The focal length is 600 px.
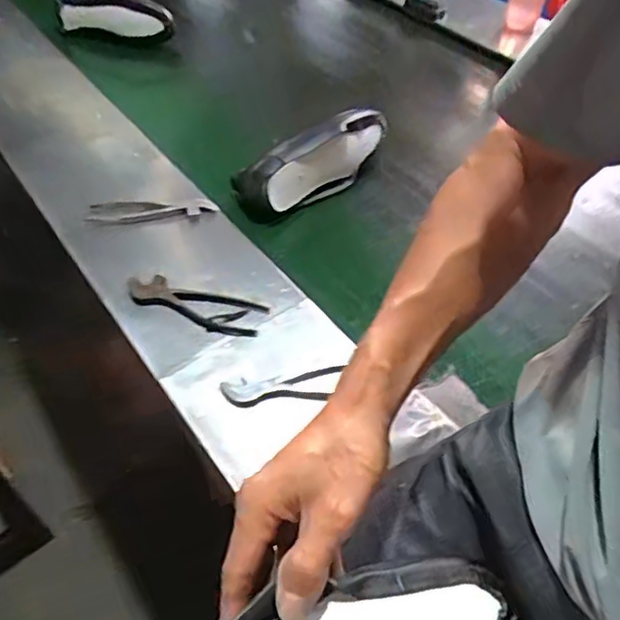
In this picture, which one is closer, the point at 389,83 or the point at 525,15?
the point at 525,15

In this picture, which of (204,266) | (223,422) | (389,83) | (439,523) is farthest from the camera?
(389,83)

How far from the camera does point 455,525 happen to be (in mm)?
438

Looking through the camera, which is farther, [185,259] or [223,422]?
[185,259]

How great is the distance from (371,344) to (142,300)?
502 millimetres

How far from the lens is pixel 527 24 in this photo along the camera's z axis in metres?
1.36

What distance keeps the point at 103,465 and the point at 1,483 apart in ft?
0.67

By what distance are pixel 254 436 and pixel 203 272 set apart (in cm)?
26.1

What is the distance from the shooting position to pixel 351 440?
35.5cm

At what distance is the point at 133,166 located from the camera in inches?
42.75

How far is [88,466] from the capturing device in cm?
134.0

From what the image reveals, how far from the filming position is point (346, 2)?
1.45 m

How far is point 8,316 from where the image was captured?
1.65 metres

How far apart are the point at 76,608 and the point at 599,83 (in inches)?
51.93

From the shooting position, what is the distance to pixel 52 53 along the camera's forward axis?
56.82 inches

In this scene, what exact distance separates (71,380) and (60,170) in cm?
57.7

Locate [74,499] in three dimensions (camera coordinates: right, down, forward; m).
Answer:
(-0.505, 0.408, 1.306)

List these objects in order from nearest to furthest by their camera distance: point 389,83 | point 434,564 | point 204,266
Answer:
1. point 434,564
2. point 204,266
3. point 389,83

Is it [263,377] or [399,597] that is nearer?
[399,597]

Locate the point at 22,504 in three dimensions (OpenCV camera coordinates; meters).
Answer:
(-0.589, 0.398, 1.248)

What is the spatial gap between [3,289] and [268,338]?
46.52 inches

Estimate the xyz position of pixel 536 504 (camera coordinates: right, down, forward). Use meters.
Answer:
(0.143, 0.123, 0.376)

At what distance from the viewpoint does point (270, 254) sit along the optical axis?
90.7 cm
